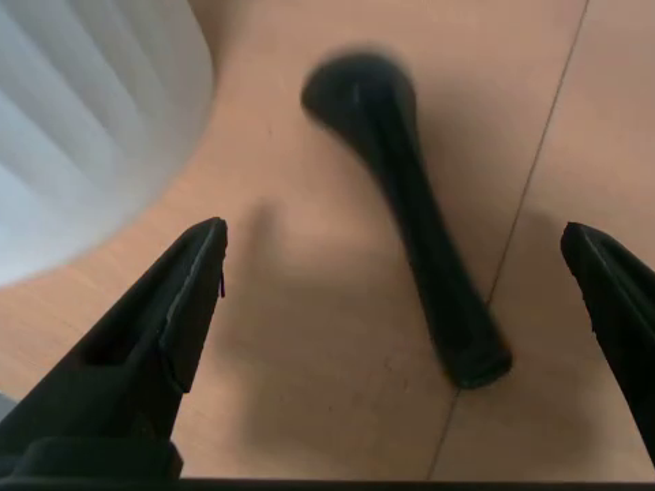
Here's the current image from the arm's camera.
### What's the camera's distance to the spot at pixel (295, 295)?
152 mm

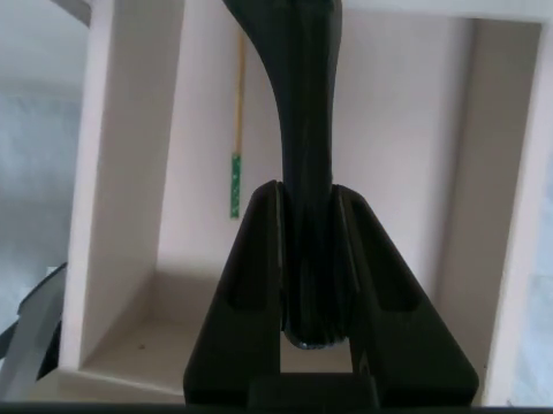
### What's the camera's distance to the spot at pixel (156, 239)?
438 mm

